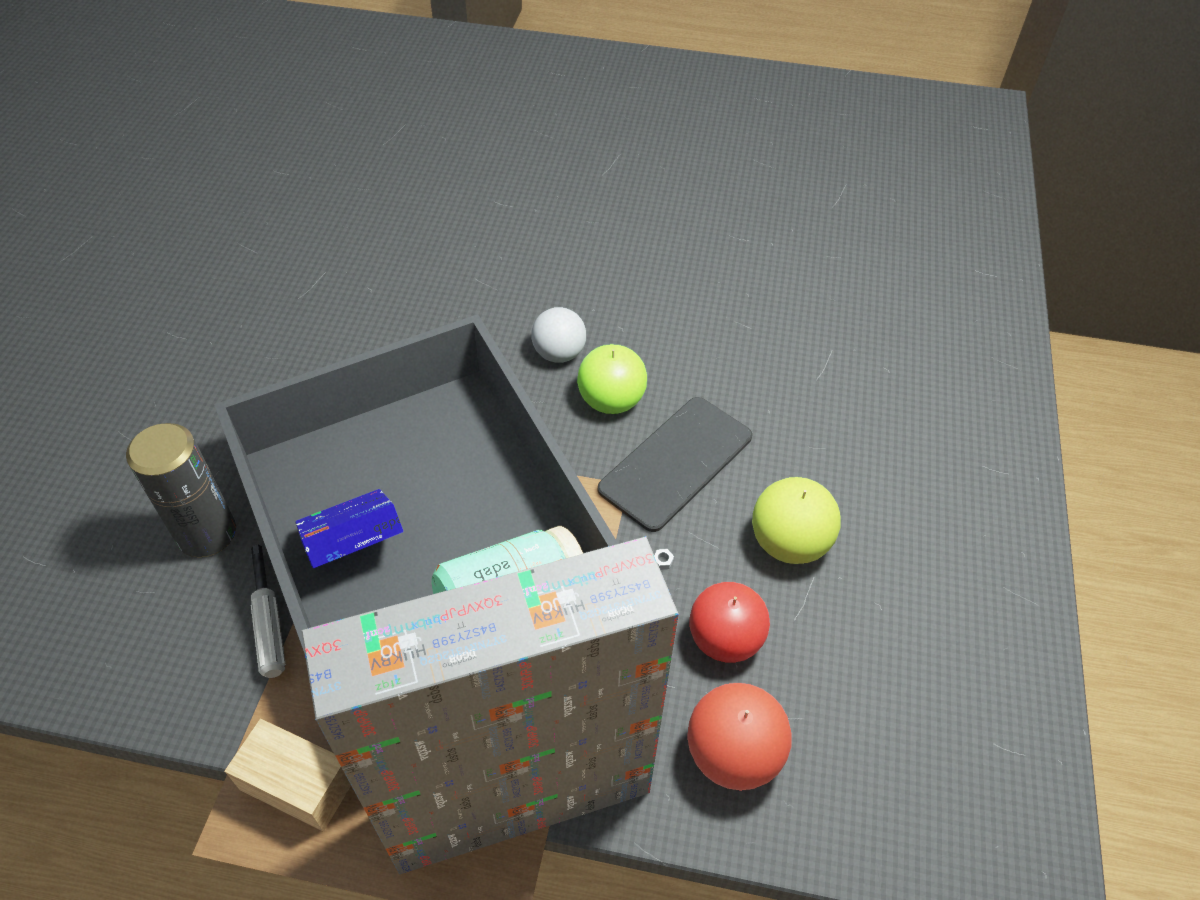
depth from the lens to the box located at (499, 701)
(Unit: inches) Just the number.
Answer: 22.0
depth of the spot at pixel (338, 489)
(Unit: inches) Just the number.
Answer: 37.1
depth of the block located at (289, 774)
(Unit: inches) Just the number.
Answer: 29.2
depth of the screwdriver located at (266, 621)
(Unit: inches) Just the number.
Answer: 33.0
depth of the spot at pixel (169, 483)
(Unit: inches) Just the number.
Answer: 31.8
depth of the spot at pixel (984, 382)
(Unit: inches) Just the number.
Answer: 41.0
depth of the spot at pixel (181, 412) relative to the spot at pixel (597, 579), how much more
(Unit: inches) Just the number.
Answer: 17.5
